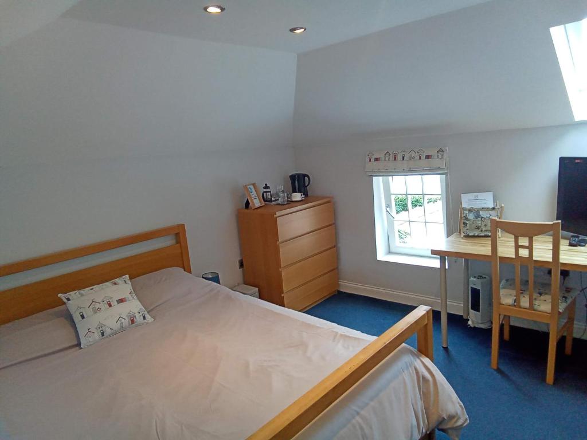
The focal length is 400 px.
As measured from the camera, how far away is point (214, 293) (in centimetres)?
283

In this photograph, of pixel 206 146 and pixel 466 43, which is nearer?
pixel 466 43

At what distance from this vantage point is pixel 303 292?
3.75m

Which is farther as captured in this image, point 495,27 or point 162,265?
point 162,265

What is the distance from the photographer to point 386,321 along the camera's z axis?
344cm

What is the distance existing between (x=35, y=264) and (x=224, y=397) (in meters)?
1.60

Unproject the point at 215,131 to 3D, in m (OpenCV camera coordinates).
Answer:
(-0.64, -0.72, 3.31)

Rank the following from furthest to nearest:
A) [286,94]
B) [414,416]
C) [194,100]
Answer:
1. [286,94]
2. [194,100]
3. [414,416]

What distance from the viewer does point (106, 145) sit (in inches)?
109

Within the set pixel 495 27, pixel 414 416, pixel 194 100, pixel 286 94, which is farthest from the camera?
pixel 286 94

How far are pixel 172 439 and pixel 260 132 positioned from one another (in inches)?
107

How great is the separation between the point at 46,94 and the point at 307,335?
192 cm

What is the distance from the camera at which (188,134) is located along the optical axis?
316 centimetres

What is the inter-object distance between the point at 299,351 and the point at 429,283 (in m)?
2.01

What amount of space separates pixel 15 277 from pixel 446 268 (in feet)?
10.4

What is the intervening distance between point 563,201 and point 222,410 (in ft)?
8.38

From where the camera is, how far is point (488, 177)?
3.13 meters

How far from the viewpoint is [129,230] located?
9.89 ft

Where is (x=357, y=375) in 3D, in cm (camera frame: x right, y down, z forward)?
(24, 59, 154)

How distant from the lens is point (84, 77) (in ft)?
7.31

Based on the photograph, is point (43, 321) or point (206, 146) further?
point (206, 146)

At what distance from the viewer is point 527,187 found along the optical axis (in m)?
2.97

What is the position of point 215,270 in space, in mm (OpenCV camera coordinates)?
(-698, 447, 3611)
